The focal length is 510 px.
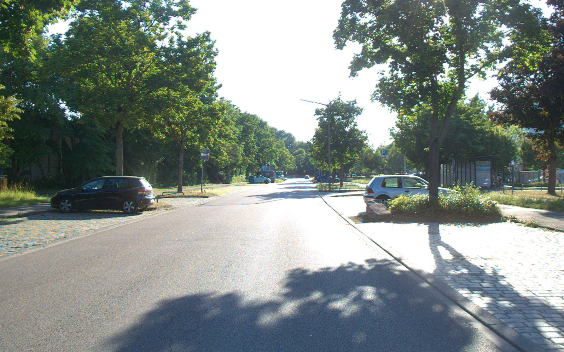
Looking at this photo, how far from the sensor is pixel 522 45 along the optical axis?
52.9 ft

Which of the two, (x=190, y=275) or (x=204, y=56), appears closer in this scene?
(x=190, y=275)

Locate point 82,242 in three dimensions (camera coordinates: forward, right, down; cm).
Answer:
(1277, -496, 157)

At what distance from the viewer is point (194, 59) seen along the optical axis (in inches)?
937

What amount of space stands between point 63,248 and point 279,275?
6321 mm

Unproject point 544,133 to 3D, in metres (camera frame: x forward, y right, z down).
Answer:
(32.06, 16.68, -2.55)

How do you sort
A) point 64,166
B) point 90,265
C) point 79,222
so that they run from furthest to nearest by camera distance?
point 64,166
point 79,222
point 90,265

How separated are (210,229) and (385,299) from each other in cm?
910

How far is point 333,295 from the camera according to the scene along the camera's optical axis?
6.55 m

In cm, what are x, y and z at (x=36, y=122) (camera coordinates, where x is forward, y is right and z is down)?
(3770, -1808, -378)

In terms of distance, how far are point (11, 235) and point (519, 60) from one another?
1561 cm

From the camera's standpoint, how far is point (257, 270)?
8.30 m

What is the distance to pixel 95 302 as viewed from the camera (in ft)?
20.8

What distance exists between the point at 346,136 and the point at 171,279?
51486 millimetres

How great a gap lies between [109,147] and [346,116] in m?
28.6

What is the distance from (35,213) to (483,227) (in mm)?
17185

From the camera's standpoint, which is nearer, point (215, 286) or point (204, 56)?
point (215, 286)

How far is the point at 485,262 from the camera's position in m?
8.97

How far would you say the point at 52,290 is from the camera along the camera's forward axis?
716cm

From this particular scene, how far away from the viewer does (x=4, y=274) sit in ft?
28.1

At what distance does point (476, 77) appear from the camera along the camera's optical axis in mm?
17549

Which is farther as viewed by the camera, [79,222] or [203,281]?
[79,222]

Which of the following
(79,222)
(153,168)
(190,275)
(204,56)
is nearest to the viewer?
(190,275)
